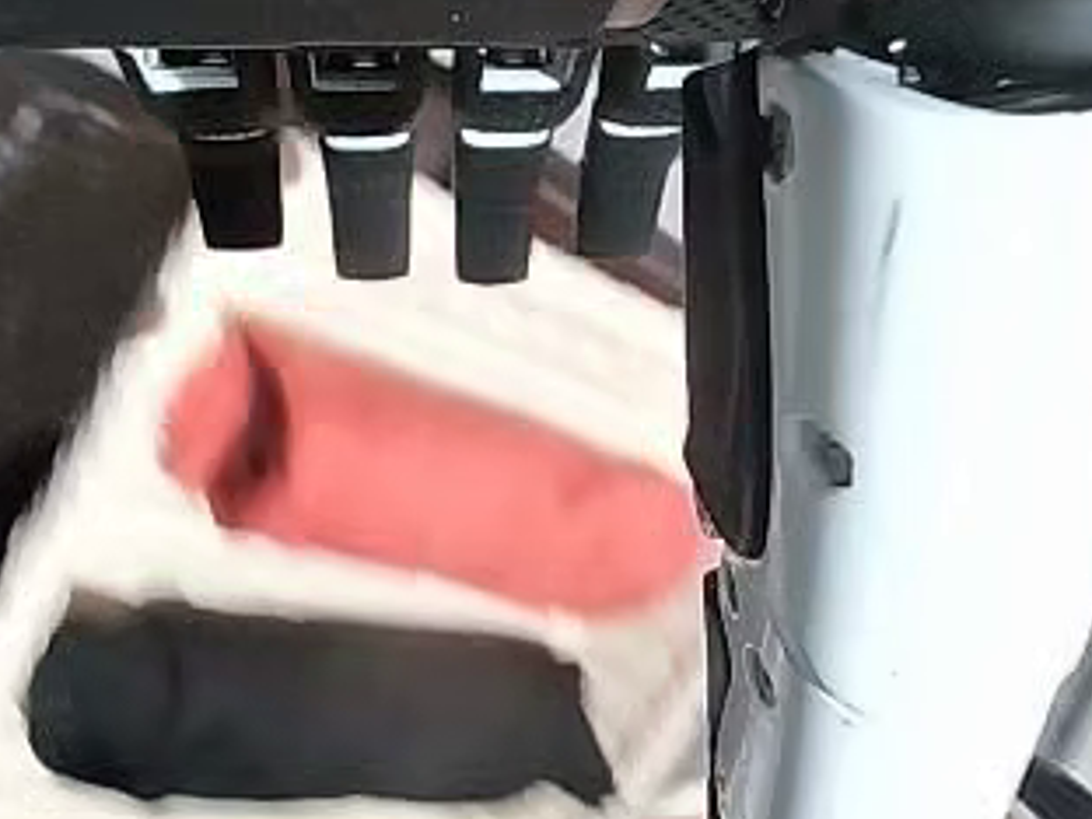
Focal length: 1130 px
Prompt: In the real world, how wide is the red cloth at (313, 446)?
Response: About 5.8 centimeters across.

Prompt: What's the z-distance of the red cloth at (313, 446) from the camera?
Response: It's about 33.9 centimeters away.

